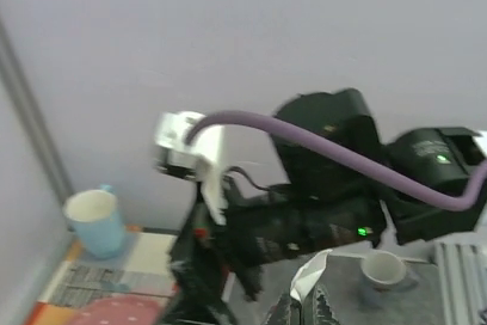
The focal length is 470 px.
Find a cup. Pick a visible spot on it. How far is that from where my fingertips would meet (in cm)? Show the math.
Where the fingertips would meet: pixel (302, 288), depth ≈ 14.9 cm
Cup: pixel (92, 213), depth ≈ 84.0 cm
Forward = object depth - fingertip depth = 84.0 - 14.9 = 69.1 cm
Right of the fingertips ≈ -38.6 cm
Down from the fingertips ≈ -4.9 cm
Straight-line distance = sqrt(forward^2 + right^2 + down^2) = sqrt(69.1^2 + (-38.6)^2 + (-4.9)^2) = 79.3 cm
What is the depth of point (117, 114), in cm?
77.5
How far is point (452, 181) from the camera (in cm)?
32.2
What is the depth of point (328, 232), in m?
0.354
